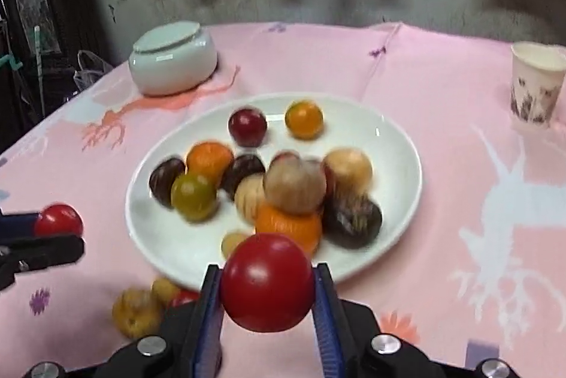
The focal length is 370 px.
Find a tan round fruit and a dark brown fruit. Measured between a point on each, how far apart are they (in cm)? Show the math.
Tan round fruit: pixel (250, 195), depth ≈ 28.3 cm
Dark brown fruit: pixel (163, 176), depth ≈ 30.7 cm
Difference in the image plane ≈ 7.8 cm
Depth difference = 30.7 - 28.3 = 2.4 cm
Straight-line distance = sqrt(difference in the image plane^2 + depth difference^2) = sqrt(7.8^2 + 2.4^2) = 8.2 cm
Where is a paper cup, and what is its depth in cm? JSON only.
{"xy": [539, 68], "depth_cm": 28.9}
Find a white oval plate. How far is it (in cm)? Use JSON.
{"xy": [179, 249], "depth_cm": 28.9}
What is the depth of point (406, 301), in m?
0.232
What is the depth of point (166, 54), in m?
0.489
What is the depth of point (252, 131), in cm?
36.8
